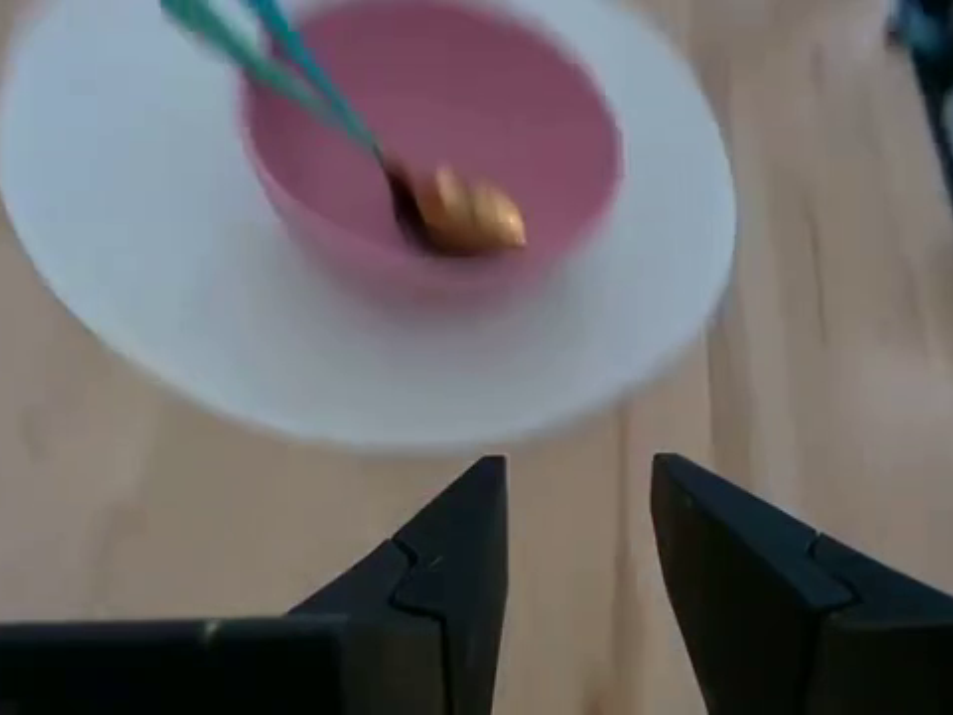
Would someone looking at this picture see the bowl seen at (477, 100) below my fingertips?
no
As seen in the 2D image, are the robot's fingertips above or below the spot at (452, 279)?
below
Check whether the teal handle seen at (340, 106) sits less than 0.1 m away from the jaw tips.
no
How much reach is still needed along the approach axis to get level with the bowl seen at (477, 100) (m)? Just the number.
0.229
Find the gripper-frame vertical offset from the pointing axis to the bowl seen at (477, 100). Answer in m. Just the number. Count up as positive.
0.069
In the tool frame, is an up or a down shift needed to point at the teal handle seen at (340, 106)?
up
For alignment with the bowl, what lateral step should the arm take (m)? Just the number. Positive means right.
-0.029
